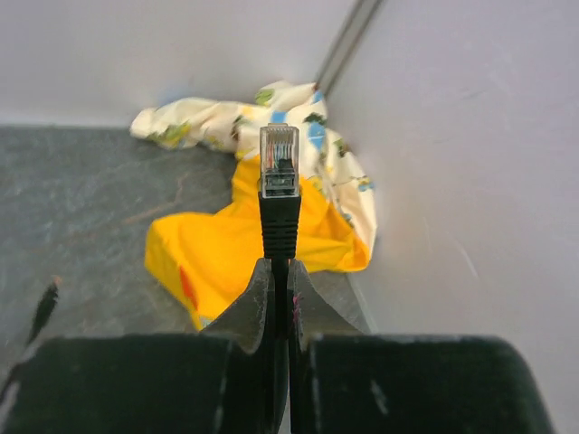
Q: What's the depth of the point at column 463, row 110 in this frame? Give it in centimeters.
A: 39.7 cm
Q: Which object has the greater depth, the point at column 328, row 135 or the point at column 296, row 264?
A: The point at column 328, row 135
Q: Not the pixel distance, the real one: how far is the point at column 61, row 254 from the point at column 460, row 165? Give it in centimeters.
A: 47.0 cm
